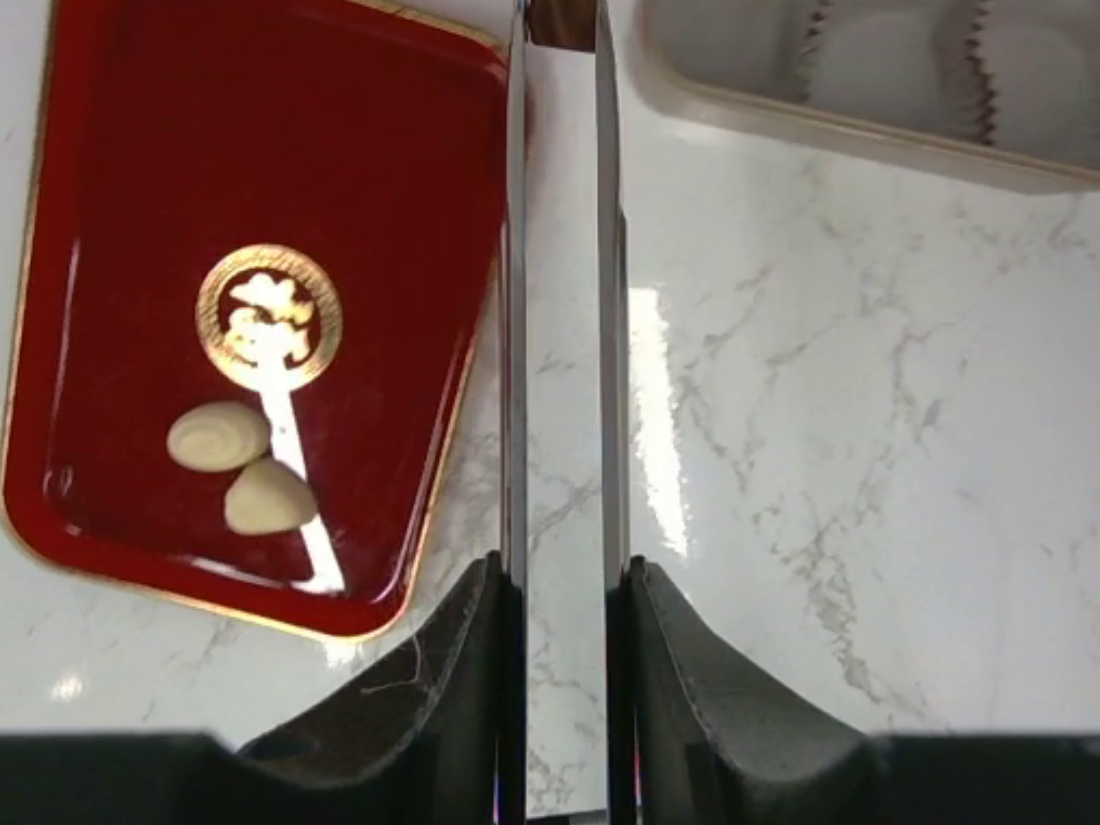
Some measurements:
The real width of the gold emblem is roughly 6 centimeters.
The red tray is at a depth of 31 centimeters.
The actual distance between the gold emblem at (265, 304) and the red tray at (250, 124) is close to 7 centimeters.
